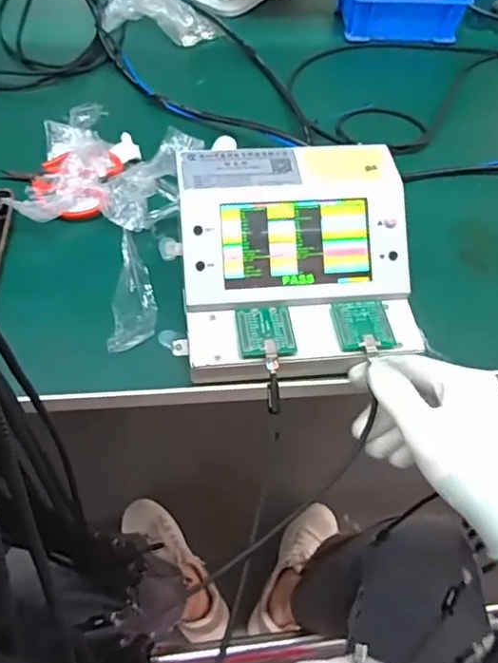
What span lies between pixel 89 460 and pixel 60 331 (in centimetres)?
68.3

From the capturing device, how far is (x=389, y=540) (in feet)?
1.994

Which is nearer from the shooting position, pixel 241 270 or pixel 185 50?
pixel 241 270

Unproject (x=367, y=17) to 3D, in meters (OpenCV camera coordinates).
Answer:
(0.142, -0.376, 0.666)

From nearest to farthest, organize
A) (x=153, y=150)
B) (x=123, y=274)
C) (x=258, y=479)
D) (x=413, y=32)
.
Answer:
(x=123, y=274) < (x=153, y=150) < (x=413, y=32) < (x=258, y=479)

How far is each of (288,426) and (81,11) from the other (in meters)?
0.872

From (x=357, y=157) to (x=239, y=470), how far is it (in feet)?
2.848

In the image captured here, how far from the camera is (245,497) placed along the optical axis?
1.178m

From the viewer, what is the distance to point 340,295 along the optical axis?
0.428 meters

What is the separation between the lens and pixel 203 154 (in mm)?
429

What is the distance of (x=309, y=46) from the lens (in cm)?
68.8

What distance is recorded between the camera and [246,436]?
1.212 m

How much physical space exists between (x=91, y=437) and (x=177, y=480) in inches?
7.76

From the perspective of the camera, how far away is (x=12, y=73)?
59.7cm

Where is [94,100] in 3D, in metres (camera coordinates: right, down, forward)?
(-0.163, -0.244, 0.577)

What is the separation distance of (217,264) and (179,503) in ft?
2.663

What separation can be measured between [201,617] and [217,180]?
2.499ft

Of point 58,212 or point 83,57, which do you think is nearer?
point 58,212

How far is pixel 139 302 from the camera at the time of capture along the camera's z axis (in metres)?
0.443

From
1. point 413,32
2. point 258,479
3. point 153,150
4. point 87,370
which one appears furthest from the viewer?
point 258,479

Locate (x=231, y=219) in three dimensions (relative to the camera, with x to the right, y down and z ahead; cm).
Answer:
(-1.3, -8.3, 41.3)

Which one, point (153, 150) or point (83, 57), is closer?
point (153, 150)

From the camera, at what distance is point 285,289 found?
422mm
